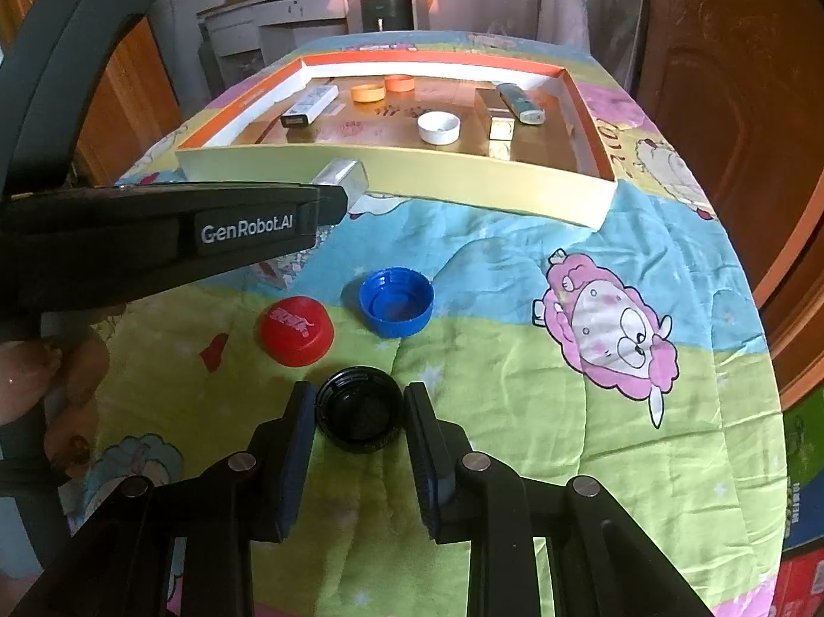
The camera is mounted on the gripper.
To bring the black bottle cap near <361, 401> over to the blue cap near <397, 297>, does the robot need to move it down or up in the image? up
Can you tell me if the blue cap near <397, 297> is narrow enough for a gripper that opens to 8 centimeters? Yes or no? yes
